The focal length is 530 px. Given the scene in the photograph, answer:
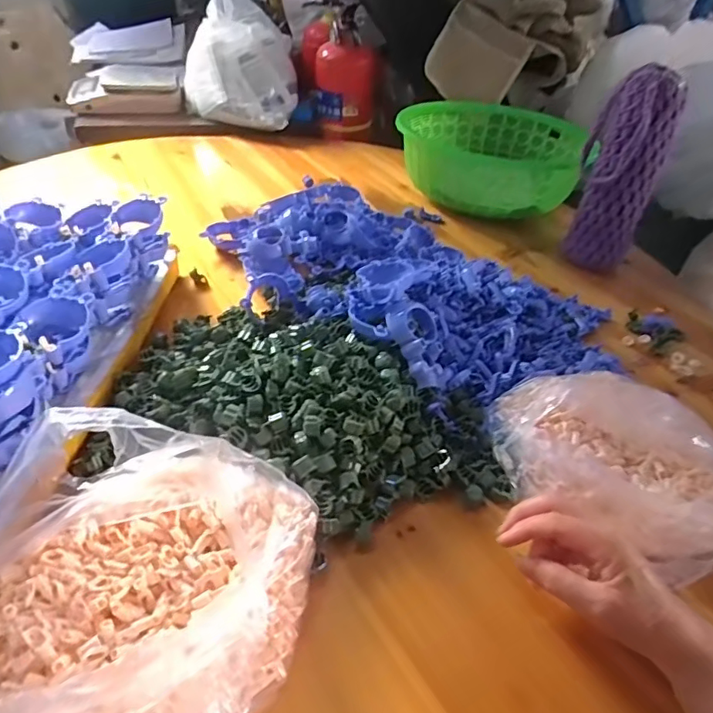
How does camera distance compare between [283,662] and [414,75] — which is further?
[414,75]

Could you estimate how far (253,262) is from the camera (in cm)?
71.3

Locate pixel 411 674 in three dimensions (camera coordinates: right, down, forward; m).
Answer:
(0.037, 0.213, 0.358)

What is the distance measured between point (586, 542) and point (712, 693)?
0.355 feet

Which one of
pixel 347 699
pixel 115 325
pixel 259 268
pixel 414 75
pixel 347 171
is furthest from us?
pixel 414 75

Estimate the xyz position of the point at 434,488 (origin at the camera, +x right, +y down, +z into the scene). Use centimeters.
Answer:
(6.7, 11.3, 45.9)

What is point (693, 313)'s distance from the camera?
2.280 feet

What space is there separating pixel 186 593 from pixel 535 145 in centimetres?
106.4

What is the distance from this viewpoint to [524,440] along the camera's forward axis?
1.571 feet

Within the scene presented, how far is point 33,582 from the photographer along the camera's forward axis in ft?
1.13

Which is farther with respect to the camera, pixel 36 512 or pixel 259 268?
pixel 259 268

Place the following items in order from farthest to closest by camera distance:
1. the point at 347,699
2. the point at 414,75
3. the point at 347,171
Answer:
the point at 414,75 → the point at 347,171 → the point at 347,699

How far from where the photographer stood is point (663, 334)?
669 millimetres

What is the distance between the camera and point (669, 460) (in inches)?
19.24

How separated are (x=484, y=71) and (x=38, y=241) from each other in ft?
3.24

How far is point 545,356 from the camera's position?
58.3 centimetres

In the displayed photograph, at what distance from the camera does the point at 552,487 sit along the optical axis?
45.1 cm

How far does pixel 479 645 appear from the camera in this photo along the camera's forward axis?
1.224 feet

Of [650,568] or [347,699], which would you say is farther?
[650,568]

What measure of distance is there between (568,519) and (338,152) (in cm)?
98.2

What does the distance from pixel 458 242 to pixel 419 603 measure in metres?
0.63

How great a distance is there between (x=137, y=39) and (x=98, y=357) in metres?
1.34

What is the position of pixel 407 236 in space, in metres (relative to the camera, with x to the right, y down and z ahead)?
(0.073, -0.172, 0.766)
